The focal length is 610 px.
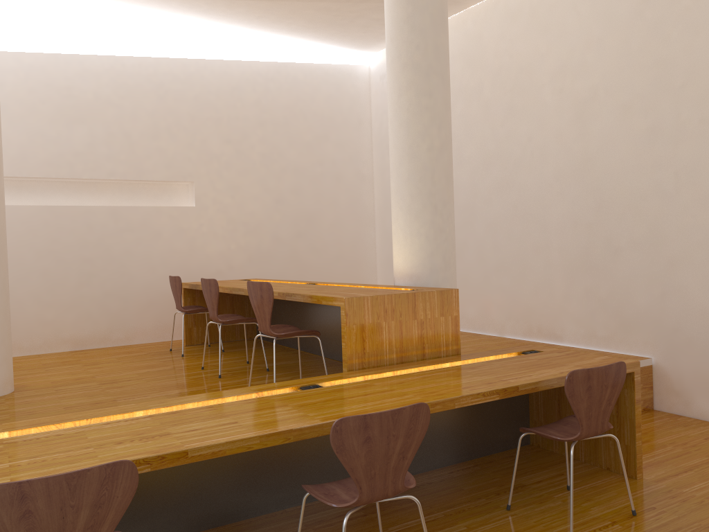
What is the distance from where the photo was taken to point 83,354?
561 cm

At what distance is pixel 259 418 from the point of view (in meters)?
2.30

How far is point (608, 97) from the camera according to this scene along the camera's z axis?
4.67 m

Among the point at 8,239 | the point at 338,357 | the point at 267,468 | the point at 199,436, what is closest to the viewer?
the point at 199,436

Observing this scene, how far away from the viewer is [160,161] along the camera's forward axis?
6266 mm

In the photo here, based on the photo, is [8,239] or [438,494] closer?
[438,494]

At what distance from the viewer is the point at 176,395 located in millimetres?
3772

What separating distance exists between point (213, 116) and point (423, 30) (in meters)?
3.23

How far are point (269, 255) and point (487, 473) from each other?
4125 mm

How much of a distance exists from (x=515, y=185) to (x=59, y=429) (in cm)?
432

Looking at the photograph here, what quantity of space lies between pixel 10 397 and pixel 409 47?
3.40 metres

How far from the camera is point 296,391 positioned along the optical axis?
2841 mm

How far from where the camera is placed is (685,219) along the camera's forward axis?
13.8 ft

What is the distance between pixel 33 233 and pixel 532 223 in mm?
4541

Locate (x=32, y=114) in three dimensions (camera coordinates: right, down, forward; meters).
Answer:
(-2.98, -1.40, 5.68)

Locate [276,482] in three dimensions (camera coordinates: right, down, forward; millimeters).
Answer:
(-369, 1026, 2912)

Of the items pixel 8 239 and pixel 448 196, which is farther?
pixel 8 239

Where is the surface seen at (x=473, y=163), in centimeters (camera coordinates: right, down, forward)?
(117, -100, 599)

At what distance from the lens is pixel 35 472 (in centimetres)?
180

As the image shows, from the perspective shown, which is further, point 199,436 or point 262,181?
point 262,181

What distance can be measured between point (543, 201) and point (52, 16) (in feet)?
16.1

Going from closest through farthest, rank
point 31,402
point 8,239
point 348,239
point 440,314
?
point 440,314 < point 31,402 < point 8,239 < point 348,239

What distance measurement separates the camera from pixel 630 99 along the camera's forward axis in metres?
4.51
